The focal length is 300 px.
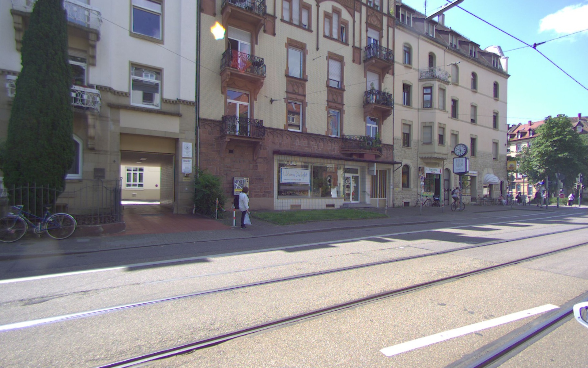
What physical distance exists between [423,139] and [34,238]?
27441 millimetres

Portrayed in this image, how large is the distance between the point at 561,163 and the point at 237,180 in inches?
2088

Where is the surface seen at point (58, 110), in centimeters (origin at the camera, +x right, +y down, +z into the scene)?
(-714, -218, 908)

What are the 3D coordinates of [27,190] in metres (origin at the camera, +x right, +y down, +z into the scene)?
(-7.65, 0.13, 8.60)

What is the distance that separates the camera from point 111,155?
46.7 ft

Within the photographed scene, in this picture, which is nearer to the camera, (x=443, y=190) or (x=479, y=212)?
(x=479, y=212)

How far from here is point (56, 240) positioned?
8.19 meters

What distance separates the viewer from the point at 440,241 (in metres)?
8.88

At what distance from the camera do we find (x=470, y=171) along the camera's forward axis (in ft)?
108

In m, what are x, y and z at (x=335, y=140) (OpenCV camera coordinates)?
(2.87, -3.21, 22.20)

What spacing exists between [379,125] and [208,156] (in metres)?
14.5

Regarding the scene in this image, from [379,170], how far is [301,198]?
833cm

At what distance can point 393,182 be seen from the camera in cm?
2584

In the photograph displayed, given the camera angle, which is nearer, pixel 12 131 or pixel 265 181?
pixel 12 131

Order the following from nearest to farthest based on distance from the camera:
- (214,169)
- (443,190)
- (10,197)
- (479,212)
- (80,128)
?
(10,197) < (80,128) < (214,169) < (479,212) < (443,190)

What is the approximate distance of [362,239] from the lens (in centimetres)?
924

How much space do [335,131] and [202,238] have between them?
625 inches

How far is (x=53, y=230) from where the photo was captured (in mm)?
8506

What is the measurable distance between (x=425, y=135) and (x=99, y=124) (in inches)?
982

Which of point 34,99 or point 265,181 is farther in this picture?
point 265,181

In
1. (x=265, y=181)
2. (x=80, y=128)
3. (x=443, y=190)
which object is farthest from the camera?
(x=443, y=190)

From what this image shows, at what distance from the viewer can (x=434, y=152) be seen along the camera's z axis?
89.2 ft

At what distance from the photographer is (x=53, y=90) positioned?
897 cm
